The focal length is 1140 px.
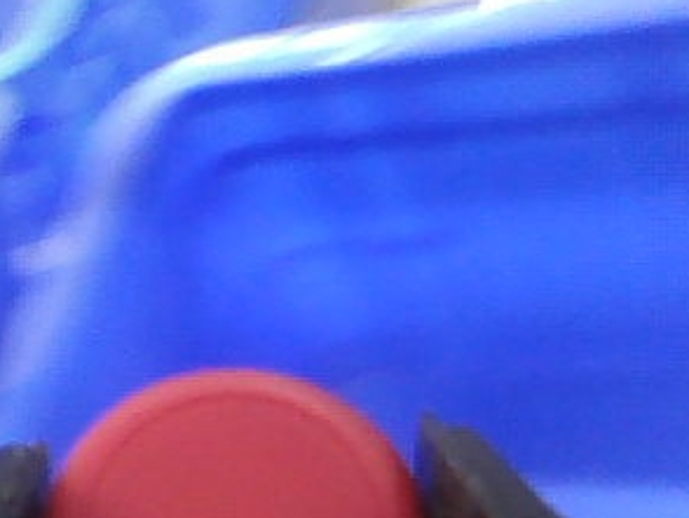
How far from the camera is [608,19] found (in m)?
0.286

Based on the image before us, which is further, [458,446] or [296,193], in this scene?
[296,193]

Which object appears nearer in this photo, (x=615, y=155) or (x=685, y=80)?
(x=685, y=80)

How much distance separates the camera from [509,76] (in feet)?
0.993

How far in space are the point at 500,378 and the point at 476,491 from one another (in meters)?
0.318

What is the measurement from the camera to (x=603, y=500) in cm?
38.1

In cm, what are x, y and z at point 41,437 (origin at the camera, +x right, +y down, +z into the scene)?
(-7.4, 4.4, 27.7)

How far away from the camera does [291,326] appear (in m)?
0.400

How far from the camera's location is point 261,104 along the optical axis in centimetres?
32.9

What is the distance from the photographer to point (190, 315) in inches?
13.63

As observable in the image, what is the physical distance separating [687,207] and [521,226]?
0.046 meters

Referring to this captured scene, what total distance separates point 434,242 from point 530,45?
8.6 centimetres

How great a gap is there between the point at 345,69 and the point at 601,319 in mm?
125

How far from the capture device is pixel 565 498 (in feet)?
1.264

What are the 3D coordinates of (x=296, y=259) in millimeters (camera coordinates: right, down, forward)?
(-16, 0, 382)

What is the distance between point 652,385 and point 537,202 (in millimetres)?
92

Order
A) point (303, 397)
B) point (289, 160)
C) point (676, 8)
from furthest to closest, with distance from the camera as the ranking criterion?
1. point (289, 160)
2. point (676, 8)
3. point (303, 397)

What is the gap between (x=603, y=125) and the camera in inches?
12.22

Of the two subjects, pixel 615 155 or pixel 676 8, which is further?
pixel 615 155

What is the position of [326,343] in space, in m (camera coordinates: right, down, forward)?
(-0.006, 0.030, 0.414)

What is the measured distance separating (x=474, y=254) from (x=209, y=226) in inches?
3.26

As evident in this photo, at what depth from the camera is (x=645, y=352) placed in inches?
15.28

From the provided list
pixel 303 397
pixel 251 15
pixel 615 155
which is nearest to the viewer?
pixel 303 397
